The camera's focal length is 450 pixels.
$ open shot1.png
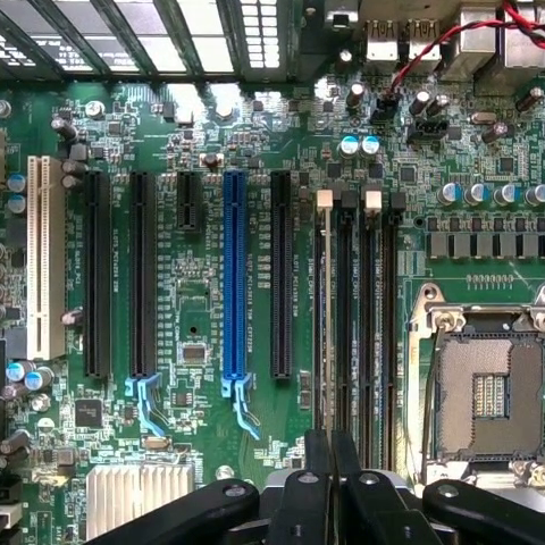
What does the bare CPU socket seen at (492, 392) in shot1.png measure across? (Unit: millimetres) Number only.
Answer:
48
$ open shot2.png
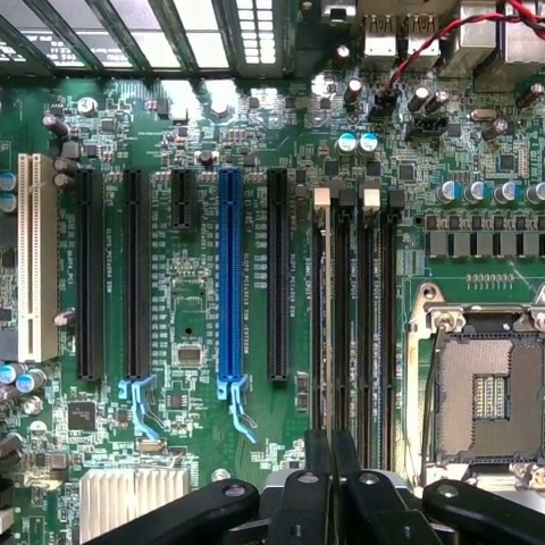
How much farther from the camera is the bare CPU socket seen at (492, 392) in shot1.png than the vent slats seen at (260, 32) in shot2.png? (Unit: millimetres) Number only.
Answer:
42
